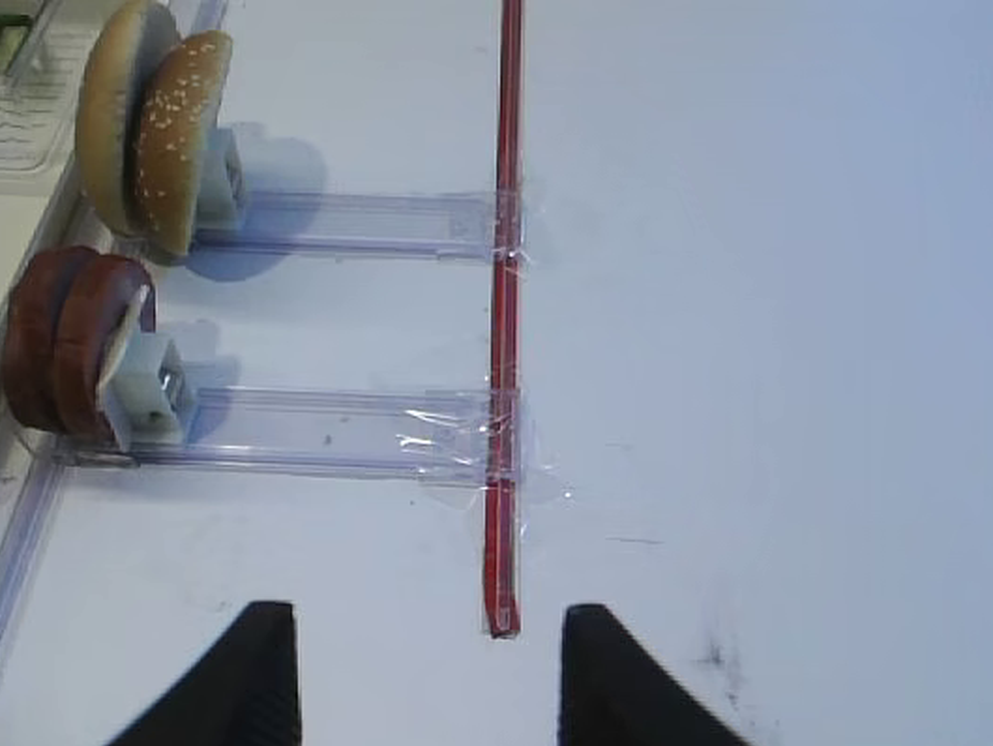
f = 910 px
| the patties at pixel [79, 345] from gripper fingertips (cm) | 21.6 |
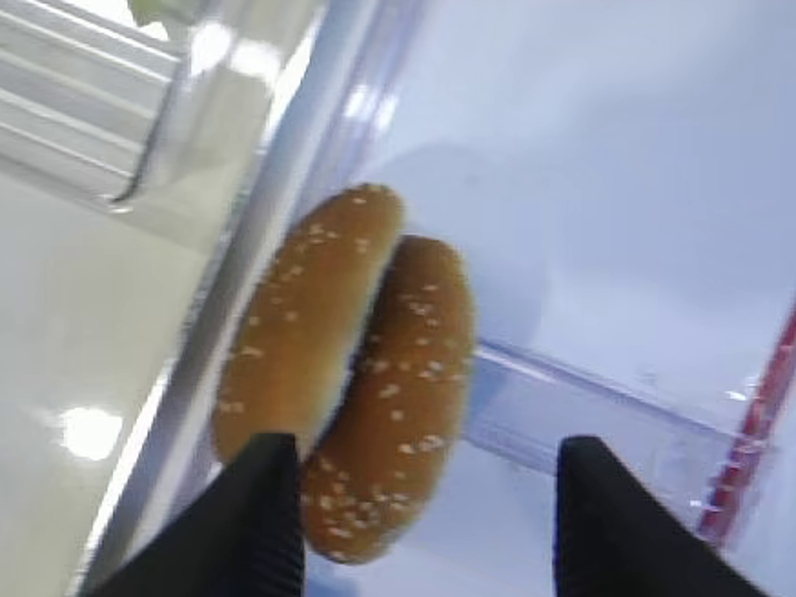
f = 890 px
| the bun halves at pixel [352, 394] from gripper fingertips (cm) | 10.5 |
